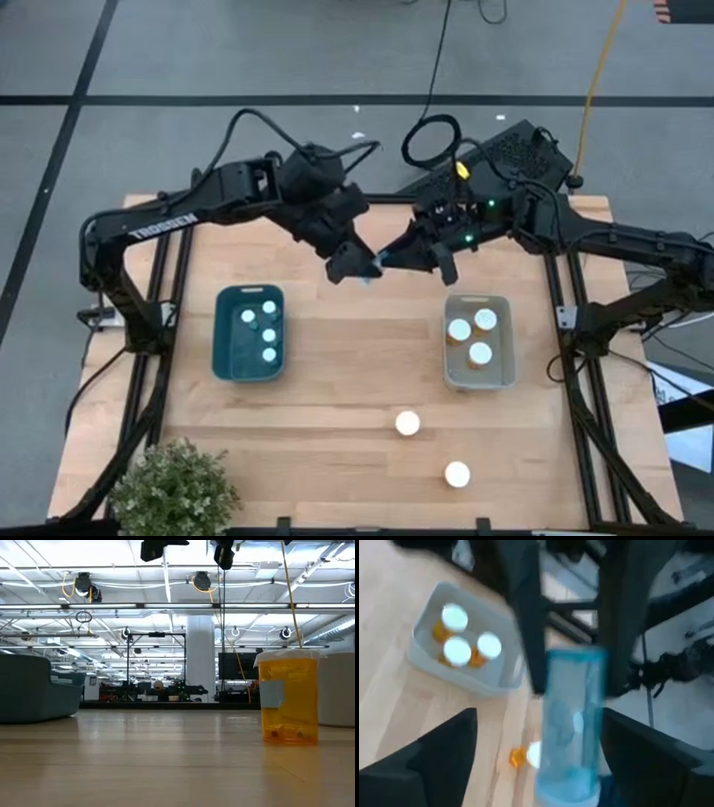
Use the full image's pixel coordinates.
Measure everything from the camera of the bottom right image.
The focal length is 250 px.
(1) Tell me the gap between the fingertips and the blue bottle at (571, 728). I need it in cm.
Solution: 1.9 cm
